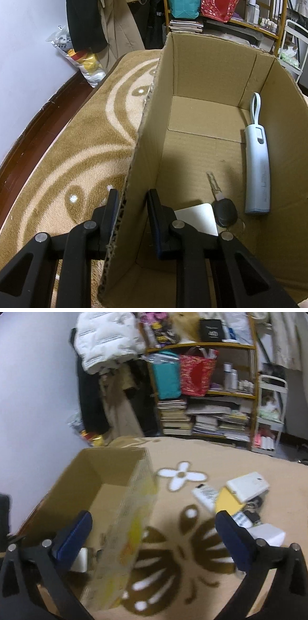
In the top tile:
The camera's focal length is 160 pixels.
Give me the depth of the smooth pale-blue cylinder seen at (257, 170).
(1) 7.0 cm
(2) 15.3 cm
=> 2
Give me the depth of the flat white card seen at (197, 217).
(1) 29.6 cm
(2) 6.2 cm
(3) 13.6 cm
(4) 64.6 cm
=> 3
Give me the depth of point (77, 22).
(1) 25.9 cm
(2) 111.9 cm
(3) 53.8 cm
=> 3
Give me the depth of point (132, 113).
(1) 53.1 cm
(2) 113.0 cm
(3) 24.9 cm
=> 3
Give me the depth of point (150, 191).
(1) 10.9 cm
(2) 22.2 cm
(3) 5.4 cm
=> 1
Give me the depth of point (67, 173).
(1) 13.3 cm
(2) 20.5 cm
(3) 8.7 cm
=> 2
